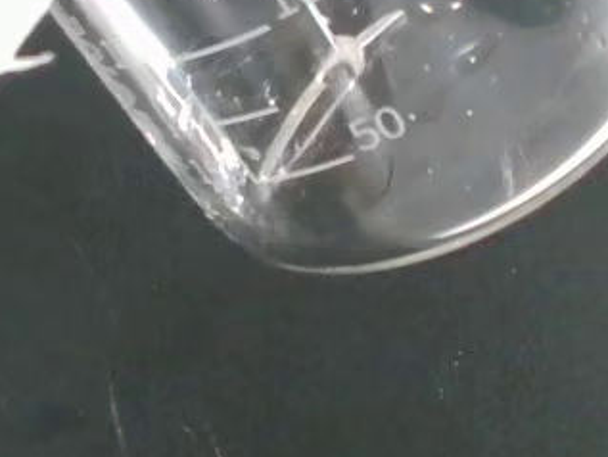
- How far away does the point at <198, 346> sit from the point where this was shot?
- 11.8 inches
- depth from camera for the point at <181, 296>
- 11.6 inches
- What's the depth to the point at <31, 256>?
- 10.4 inches
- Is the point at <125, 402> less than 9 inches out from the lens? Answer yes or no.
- No
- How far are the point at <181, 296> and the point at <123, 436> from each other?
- 1.5 inches
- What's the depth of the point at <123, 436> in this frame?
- 11.1 inches
